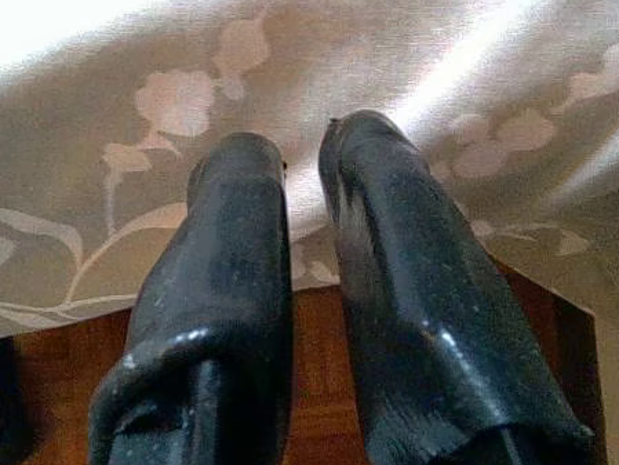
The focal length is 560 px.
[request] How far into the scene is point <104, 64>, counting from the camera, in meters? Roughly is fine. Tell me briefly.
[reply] In this image, the depth of point <104, 64> is roughly 0.12 m.
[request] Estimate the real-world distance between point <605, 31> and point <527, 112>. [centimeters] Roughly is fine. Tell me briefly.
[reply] Measured in 3D, the distance from point <605, 31> to point <527, 112> is 2 cm.
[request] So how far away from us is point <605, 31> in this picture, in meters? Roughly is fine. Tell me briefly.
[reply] From the viewpoint of this photo, point <605, 31> is 0.12 m away.
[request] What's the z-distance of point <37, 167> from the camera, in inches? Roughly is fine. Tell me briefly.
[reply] Relative to the camera, point <37, 167> sits at a depth of 5 in.
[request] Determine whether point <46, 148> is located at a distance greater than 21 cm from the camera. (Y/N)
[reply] N
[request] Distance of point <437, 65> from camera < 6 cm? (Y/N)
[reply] N
